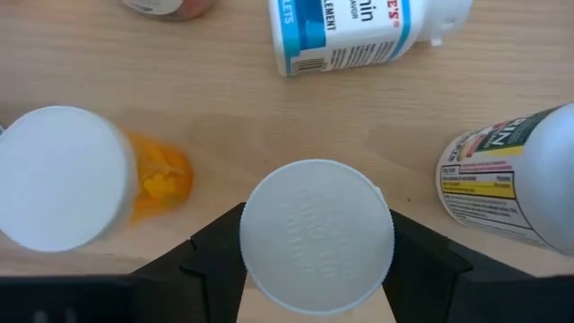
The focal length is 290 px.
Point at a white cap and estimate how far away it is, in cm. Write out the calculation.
Position in the image: (68, 183)
Opposite edges: (68, 107), (68, 249)
Apparent size = 249 - 107 = 142 px
Real size: about 4.5 cm
Distance from the camera = focal length * real size / apparent size = 290 * 4.5 / 142 = 9.2 cm
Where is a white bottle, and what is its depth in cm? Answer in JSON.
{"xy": [334, 35], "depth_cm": 11.6}
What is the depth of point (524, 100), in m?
0.148
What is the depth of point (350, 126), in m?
0.152
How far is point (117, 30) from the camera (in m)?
0.163
